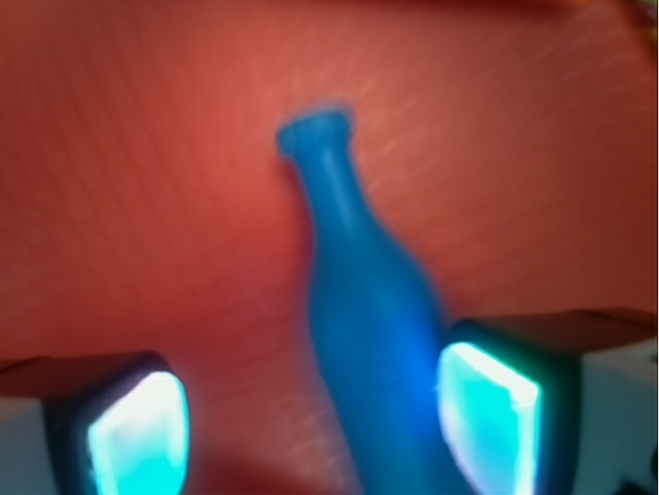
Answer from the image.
From where the picture was taken, pixel (26,117) is about 9cm away.
From the viewpoint of this photo, pixel (540,216) is 10cm away.
Pixel (235,116) sits 9cm from the camera.
The distance from the camera to pixel (536,91) comes out to 9cm.
Relative to the camera, pixel (269,358) sits at a depth of 10cm.
The depth of pixel (290,51) is 9cm.
